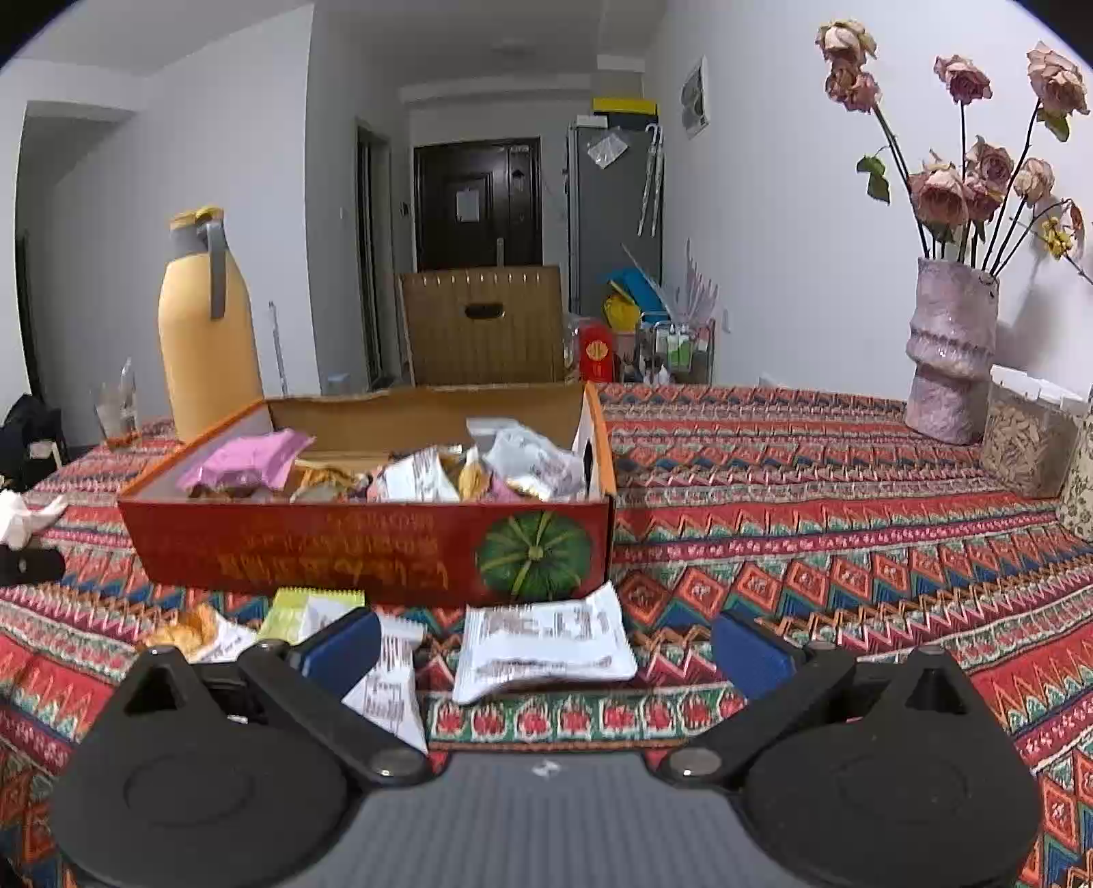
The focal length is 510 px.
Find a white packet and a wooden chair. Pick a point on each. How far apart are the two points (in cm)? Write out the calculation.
White packet: at (547, 643), depth ~ 22.7 cm
Wooden chair: at (482, 328), depth ~ 114.6 cm
Offset in the image plane ~ 47.9 cm
Depth offset = 114.6 - 22.7 = 91.9 cm
Straight-line distance = sqrt(offset in the image plane**2 + depth offset**2) = sqrt(47.9**2 + 91.9**2) = 103.6 cm
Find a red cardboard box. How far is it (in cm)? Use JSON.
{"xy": [369, 547], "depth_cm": 25.2}
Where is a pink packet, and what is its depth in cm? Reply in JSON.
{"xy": [246, 462], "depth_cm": 30.5}
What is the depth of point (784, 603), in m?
0.266
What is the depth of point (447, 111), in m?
3.599
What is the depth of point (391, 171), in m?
3.417
